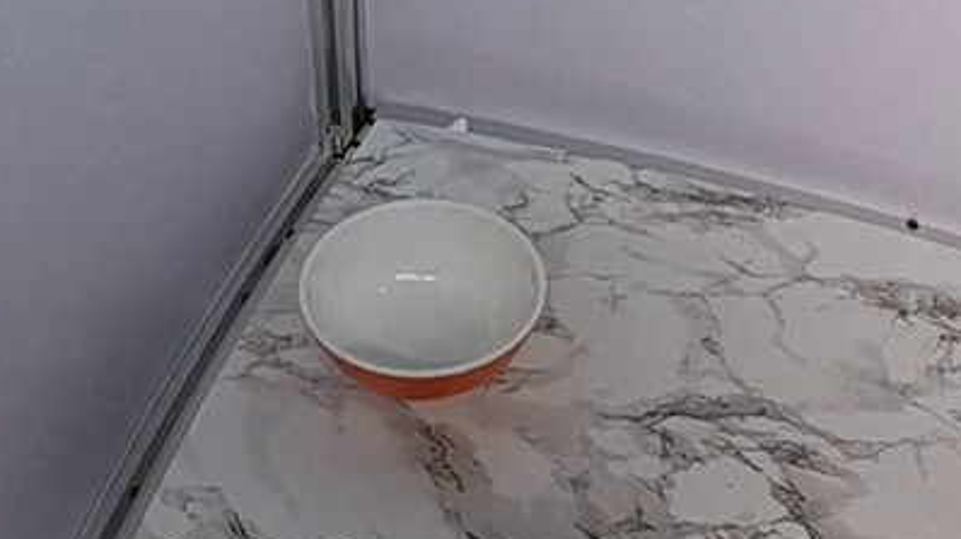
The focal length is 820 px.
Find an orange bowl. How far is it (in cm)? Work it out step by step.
Pixel: (421, 291)
Edge pixels: (300, 300), (544, 300)
Size in the image = 544 − 300 = 244 px
Real size ≈ 11.6 cm
Depth = focal length × real size / size in the image = 820 × 11.6 / 244 = 39.0 cm
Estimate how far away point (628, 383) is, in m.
0.43
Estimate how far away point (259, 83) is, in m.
0.46
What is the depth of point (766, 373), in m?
0.44
